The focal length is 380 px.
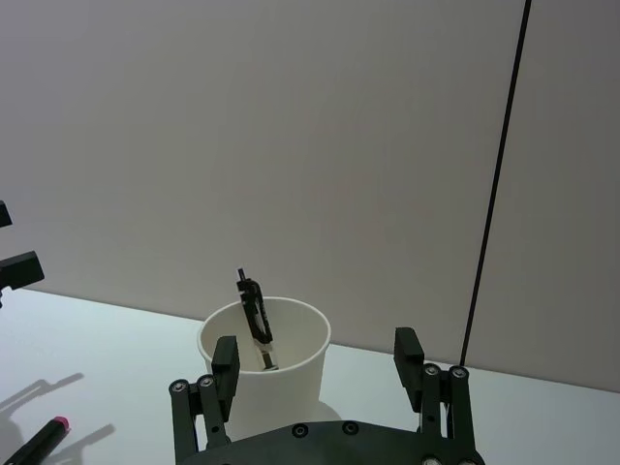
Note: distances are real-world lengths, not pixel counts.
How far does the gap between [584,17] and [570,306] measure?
245 millimetres

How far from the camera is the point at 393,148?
1.152 feet

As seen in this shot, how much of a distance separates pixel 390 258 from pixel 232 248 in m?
0.177

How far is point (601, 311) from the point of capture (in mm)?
350

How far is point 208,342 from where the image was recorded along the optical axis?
235mm

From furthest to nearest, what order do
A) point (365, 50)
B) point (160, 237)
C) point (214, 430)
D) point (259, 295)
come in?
point (160, 237), point (365, 50), point (259, 295), point (214, 430)

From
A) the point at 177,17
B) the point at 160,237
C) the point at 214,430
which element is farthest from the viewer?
the point at 160,237

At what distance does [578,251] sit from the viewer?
1.108ft

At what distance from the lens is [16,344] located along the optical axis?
414 millimetres

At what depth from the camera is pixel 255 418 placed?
0.199m

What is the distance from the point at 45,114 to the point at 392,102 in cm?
39.6

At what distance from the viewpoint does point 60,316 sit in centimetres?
47.2

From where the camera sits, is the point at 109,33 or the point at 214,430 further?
the point at 109,33

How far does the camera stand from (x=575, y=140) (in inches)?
12.17

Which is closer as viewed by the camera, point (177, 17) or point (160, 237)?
point (177, 17)

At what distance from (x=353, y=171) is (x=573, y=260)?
21.5 cm

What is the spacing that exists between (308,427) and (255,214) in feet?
1.075

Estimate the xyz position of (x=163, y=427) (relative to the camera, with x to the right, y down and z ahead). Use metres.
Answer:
(-0.123, 0.166, 0.323)

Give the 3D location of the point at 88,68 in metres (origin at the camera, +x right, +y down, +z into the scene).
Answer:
(-0.234, -0.176, 0.404)

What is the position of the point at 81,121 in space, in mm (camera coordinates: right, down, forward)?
(-257, -127, 430)

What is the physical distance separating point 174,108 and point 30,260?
22.4cm

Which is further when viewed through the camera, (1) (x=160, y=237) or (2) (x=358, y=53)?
(1) (x=160, y=237)

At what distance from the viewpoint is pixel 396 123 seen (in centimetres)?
34.3
